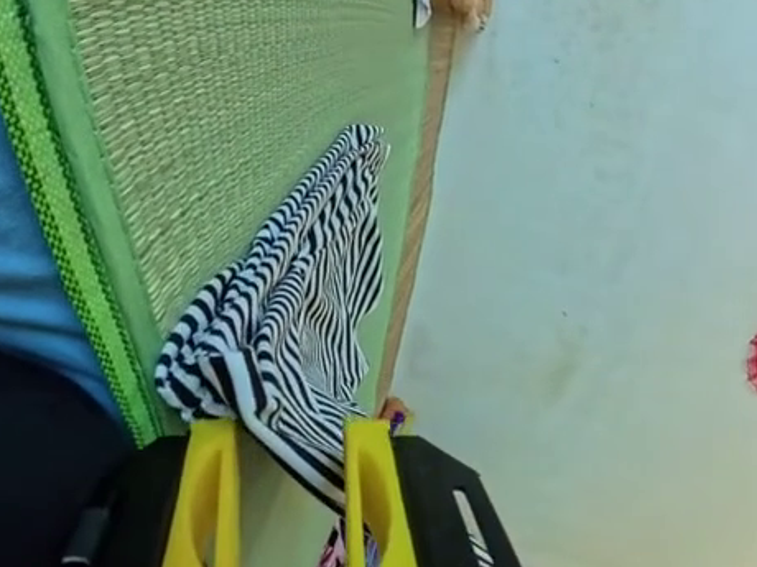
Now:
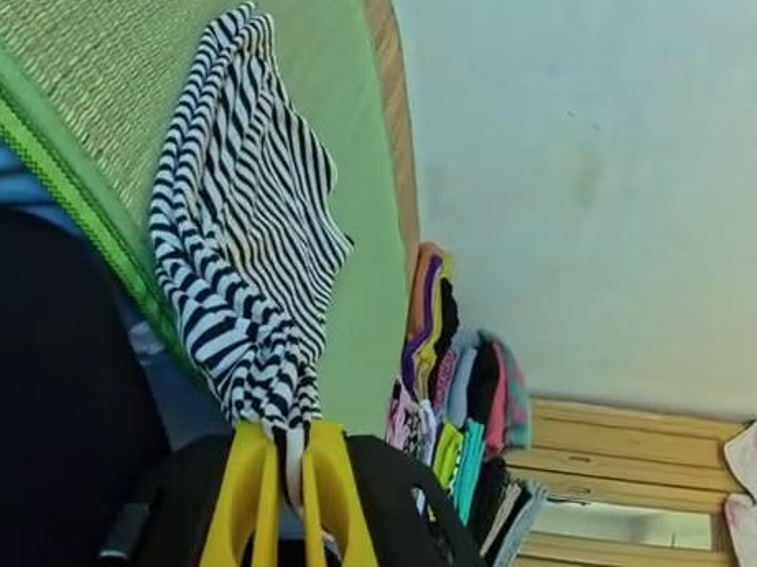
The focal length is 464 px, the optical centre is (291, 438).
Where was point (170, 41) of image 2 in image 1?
[264, 198]
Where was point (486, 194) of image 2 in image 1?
[462, 368]
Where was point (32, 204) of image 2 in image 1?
[76, 371]
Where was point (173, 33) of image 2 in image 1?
[269, 188]
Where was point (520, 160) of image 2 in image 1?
[504, 344]
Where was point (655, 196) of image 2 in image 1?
[620, 402]
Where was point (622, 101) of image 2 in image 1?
[615, 311]
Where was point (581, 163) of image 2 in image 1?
[560, 360]
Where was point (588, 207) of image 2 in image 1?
[554, 401]
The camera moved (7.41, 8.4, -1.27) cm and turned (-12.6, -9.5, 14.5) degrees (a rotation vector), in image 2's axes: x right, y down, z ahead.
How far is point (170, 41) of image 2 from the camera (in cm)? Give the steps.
In image 1: (264, 198)
Lens distortion: too large to triangulate
Estimated depth ≈ 28.5 cm
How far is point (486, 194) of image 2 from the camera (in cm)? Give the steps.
In image 1: (462, 368)
Lens distortion: too large to triangulate
Estimated depth ≈ 150.9 cm
